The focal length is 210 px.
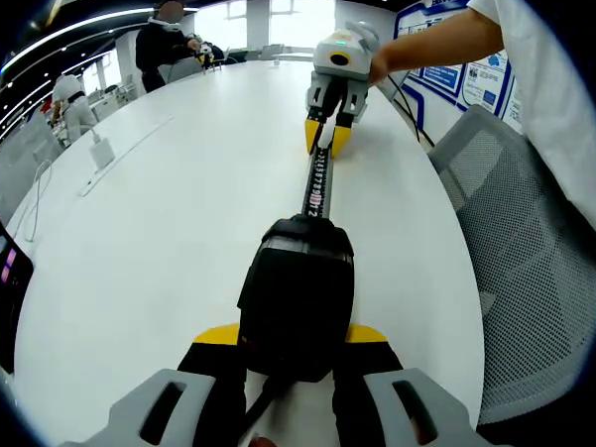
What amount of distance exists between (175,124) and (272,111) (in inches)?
8.93

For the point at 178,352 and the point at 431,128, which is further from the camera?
the point at 431,128

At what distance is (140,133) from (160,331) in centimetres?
47.8

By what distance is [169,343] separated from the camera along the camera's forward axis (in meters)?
0.117

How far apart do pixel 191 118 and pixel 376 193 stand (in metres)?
0.429

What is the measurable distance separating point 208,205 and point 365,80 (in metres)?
0.264

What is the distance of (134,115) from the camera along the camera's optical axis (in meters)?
0.492

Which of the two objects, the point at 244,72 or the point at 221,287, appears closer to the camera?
the point at 221,287

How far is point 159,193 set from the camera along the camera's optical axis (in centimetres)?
22.4

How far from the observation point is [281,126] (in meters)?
0.356

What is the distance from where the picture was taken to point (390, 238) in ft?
0.648

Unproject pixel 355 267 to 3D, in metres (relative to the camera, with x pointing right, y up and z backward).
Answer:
(0.050, -0.038, -0.174)

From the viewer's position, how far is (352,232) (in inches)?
7.84

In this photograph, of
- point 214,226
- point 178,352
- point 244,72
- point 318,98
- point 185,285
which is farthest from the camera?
point 244,72

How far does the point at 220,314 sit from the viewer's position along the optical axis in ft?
0.459

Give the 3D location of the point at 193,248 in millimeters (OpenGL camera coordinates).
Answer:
(-96, -23, -176)

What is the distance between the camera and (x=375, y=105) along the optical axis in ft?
1.700

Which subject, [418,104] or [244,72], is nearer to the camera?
[244,72]

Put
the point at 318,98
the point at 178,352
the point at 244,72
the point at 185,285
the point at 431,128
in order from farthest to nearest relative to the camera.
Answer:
the point at 431,128
the point at 244,72
the point at 318,98
the point at 185,285
the point at 178,352

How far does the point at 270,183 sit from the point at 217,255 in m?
0.107

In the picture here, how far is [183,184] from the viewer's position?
9.28 inches

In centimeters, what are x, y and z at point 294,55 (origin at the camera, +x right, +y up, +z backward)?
(-5.4, 244.4, -233.2)

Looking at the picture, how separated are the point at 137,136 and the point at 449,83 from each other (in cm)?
287.3
